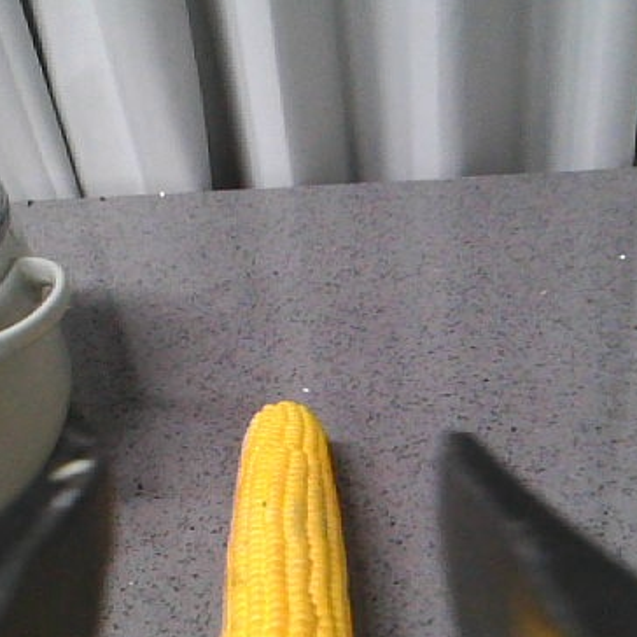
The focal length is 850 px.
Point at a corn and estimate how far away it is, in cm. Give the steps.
Position in the image: (287, 609)
Edge pixels: (228, 550), (343, 550)
Span in pixels = 343 - 228 = 115 px
Actual span ≈ 4.6 cm
Depth = focal length * actual span / span in pixels = 850 * 4.6 / 115 = 34.0 cm
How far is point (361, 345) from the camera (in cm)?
51.2
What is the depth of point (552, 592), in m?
0.08
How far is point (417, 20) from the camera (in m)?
0.63
